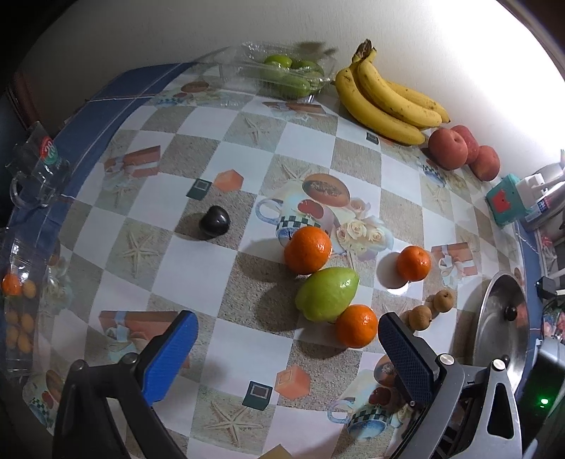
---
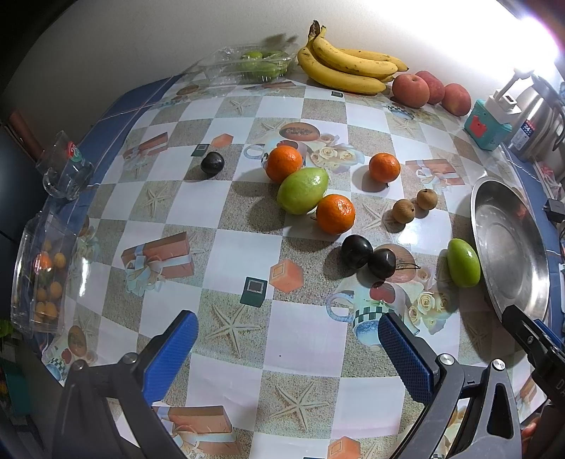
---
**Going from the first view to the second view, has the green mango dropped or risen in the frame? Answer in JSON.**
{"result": "risen"}

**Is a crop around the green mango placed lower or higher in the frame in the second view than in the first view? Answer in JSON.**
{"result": "higher"}

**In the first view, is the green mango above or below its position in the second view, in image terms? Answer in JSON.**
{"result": "below"}

